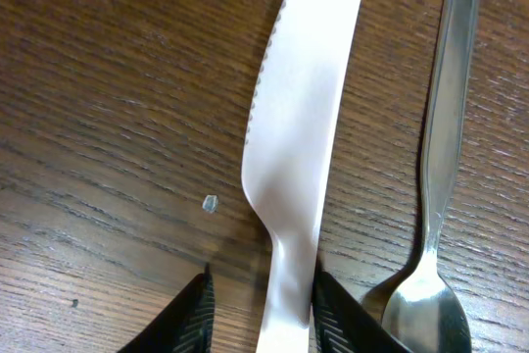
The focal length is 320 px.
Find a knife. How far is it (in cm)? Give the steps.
Location: (292, 119)
Opposite edges: (242, 166), (326, 179)
Apparent size = sqrt((326 - 242)^2 + (179 - 166)^2) = 85 px
True size ≈ 2.3 cm
Depth = focal length * true size / apparent size = 320 * 2.3 / 85 = 8.7 cm
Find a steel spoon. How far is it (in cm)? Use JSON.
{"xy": [425, 322], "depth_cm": 9.9}
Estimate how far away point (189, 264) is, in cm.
9.5
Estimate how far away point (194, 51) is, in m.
0.08
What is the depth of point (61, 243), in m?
0.09
